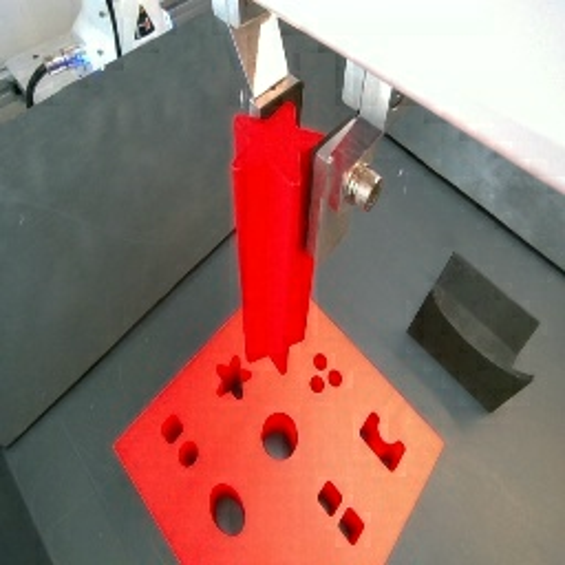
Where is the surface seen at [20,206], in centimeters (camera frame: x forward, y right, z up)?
(34.8, -25.9, 6.0)

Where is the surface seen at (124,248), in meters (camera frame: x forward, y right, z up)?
(0.408, -0.179, 0.033)

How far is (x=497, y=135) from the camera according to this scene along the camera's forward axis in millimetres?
67

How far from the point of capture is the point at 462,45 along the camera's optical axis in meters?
0.066

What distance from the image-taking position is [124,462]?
1.035 feet

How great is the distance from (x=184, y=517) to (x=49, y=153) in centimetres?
30.5

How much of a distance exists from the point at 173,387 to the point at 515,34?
341mm

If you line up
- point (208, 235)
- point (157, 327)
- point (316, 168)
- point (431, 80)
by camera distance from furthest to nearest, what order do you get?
point (208, 235)
point (157, 327)
point (316, 168)
point (431, 80)

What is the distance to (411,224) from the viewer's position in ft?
1.740

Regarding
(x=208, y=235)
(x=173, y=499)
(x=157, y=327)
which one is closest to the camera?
(x=173, y=499)

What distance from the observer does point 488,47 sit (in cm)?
6.4

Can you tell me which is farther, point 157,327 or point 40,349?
point 157,327

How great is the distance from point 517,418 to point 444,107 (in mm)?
444

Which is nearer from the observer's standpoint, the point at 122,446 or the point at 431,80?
the point at 431,80

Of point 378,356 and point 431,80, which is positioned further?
point 378,356

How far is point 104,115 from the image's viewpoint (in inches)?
15.14

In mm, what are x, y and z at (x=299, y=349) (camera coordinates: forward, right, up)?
(374, 25, -53)

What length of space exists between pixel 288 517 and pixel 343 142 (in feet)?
0.882

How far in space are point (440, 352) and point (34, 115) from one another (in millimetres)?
490

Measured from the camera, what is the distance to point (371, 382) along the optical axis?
0.363m

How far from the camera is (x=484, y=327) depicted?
0.453 metres

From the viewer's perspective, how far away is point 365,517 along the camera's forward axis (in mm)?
307

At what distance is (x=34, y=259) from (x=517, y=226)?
0.647 metres
